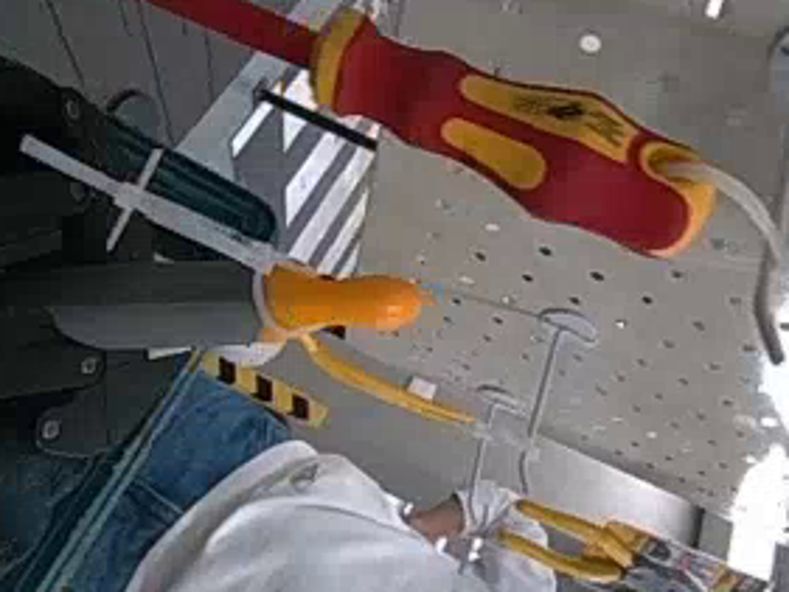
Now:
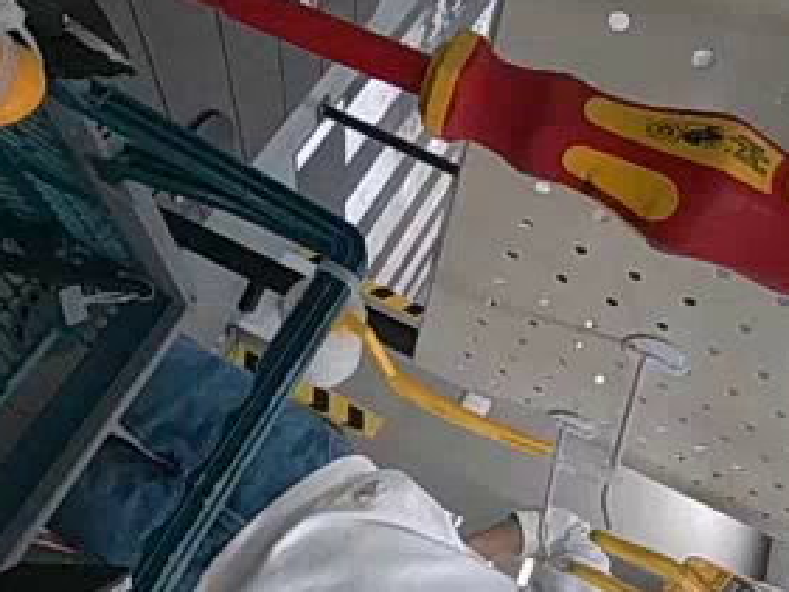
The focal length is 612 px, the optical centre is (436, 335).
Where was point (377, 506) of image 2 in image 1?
[316, 490]
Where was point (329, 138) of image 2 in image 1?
[267, 123]
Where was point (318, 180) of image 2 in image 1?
[256, 166]
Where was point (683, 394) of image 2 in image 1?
[598, 366]
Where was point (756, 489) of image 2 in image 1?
[671, 455]
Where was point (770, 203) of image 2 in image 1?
[624, 172]
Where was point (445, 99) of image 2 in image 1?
[331, 74]
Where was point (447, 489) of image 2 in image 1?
[400, 478]
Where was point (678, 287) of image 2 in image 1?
[584, 262]
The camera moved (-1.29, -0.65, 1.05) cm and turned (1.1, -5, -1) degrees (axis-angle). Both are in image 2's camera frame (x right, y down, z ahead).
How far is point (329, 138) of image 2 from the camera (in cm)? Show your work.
Same point in image 1: (267, 123)
Lens distortion: small
With the camera's turn undone = (267, 123) rotated by (-1.1, 5, 1) degrees = (328, 138)
Disparity in x = 328 - 329 = -1 px, too small to triangulate
Depth by eye ≈ 247.4 cm
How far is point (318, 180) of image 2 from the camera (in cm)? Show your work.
Same point in image 1: (256, 166)
Lens distortion: small
With the camera's turn undone = (256, 166) rotated by (-1.1, 5, 1) degrees = (316, 179)
Disparity in x = 316 - 318 = -2 px, too small to triangulate
Depth by eye ≈ 255.0 cm
